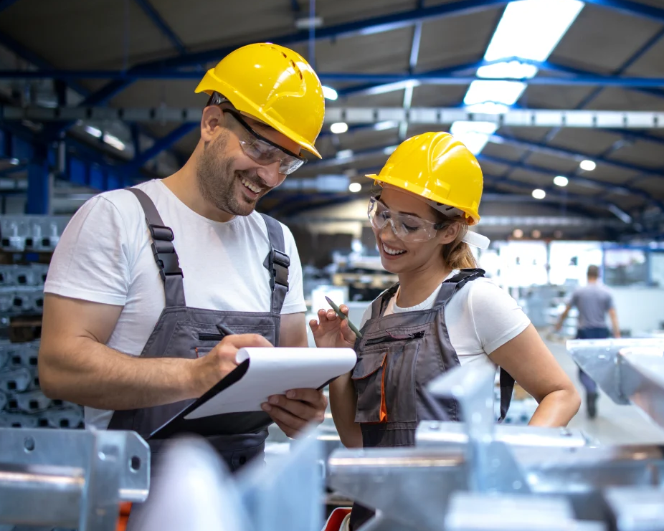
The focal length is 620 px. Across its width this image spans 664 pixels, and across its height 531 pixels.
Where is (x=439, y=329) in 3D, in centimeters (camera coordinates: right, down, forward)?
(31, 18, 175)

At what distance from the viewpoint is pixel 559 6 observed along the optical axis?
29.4 ft

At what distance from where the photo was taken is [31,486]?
84 centimetres

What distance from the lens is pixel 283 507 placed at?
0.60m

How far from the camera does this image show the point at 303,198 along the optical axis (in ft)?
73.9

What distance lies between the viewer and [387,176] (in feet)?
6.43

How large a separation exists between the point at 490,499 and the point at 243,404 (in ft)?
2.76

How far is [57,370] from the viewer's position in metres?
1.53

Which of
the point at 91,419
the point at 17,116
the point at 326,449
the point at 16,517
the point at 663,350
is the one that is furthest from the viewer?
the point at 17,116

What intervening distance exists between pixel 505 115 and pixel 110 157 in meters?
8.06

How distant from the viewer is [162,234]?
5.40ft

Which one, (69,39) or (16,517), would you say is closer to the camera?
(16,517)

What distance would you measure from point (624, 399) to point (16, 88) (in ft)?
31.5

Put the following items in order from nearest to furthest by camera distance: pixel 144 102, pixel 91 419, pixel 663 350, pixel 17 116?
pixel 663 350, pixel 91 419, pixel 17 116, pixel 144 102

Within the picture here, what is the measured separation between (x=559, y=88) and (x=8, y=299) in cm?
1064

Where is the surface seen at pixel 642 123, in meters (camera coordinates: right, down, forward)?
(4.49, -2.06, 8.86)

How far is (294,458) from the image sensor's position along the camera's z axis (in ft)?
2.01

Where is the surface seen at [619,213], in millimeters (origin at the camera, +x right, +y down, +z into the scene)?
(10888, -1978, 23098)

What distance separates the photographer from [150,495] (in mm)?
1349

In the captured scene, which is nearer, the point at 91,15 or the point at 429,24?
the point at 91,15

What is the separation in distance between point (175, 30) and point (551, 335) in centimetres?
912

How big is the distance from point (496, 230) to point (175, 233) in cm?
2488
